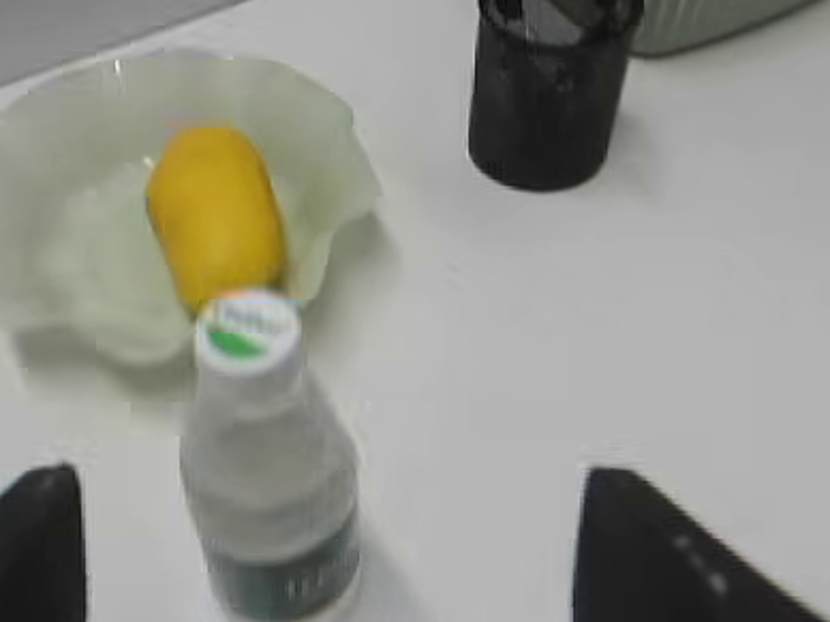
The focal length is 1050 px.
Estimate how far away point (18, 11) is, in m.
0.634
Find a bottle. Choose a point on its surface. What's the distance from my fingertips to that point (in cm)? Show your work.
Where the fingertips would meet: at (324, 571), depth ≈ 12.0 cm
Bottle: at (270, 460), depth ≈ 32.1 cm
Ahead = object depth - fingertip depth = 32.1 - 12.0 = 20.1 cm
Right of the fingertips ≈ -1.2 cm
Down from the fingertips ≈ 2.6 cm
Straight-line distance = √(ahead² + right² + down²) = √(20.1² + (-1.2)² + 2.6²) = 20.3 cm
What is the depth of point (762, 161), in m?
0.575
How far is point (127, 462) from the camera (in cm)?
46.8
